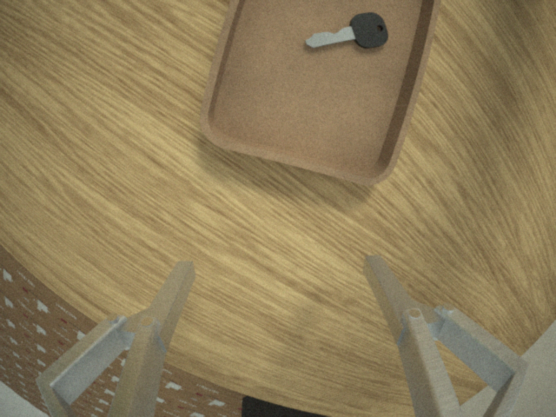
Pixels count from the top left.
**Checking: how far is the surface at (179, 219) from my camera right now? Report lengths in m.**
0.166 meters.

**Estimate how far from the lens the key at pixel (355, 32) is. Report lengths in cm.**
12.1 centimeters.

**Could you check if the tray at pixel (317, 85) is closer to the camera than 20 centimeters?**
Yes.

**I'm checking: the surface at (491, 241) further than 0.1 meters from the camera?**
Yes.

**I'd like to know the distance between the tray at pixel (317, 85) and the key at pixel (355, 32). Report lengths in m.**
0.038 meters.

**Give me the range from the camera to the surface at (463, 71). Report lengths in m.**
0.133 meters.

